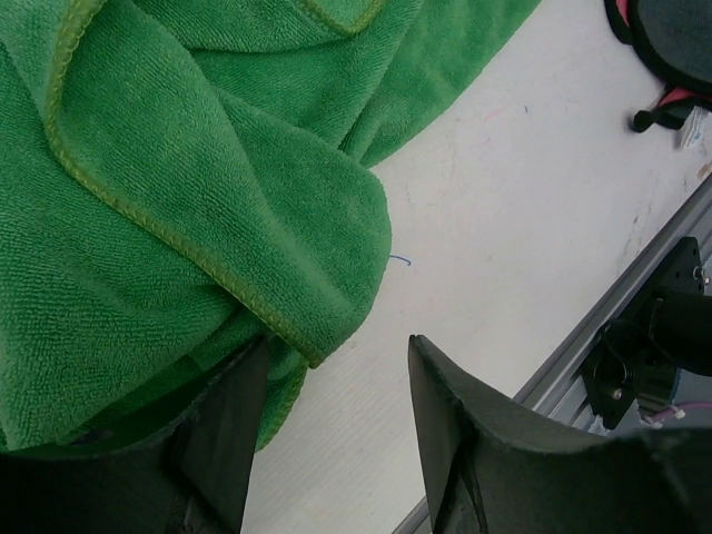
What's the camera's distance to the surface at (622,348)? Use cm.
Estimated at 33.9 cm.
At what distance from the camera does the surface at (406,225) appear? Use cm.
Maybe 22.2 cm.
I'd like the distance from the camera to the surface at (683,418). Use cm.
Roughly 42.3 cm.
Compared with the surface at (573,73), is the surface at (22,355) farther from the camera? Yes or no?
no
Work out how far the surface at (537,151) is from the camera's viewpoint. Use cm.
Maybe 27.7 cm.
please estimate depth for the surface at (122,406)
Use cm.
Depth: 13.1 cm.
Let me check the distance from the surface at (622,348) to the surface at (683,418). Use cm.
approx 16.4 cm
